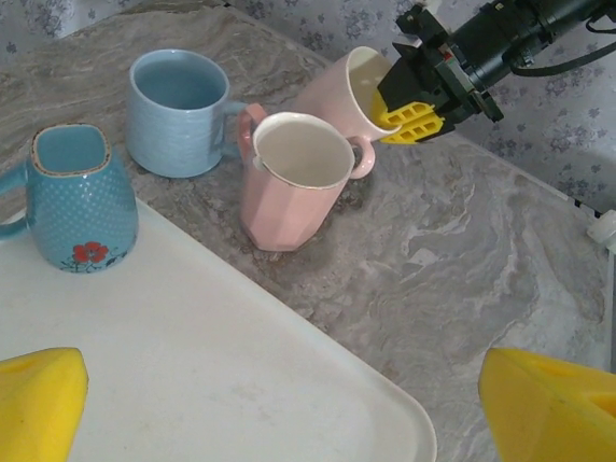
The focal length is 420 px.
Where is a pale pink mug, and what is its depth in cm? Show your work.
Location: (298, 159)
Opposite edges: (306, 114), (306, 240)
Span in the image = 240 - 114 = 126 px
Real span ~ 10.9 cm
Distance = focal length * real span / span in the image = 420 * 10.9 / 126 = 36.3 cm
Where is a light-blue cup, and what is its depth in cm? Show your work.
Location: (186, 81)
Opposite edges: (183, 176), (188, 50)
Span in the image = sqrt((188 - 183)**2 + (176 - 50)**2) = 126 px
Real span ~ 12.4 cm
Distance = focal length * real span / span in the image = 420 * 12.4 / 126 = 41.3 cm
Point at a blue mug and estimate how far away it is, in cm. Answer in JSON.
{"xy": [81, 213], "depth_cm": 29.4}
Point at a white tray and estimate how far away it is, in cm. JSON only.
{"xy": [212, 379], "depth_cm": 31.9}
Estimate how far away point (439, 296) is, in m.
0.42
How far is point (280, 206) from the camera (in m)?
0.33
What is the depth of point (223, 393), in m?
0.32
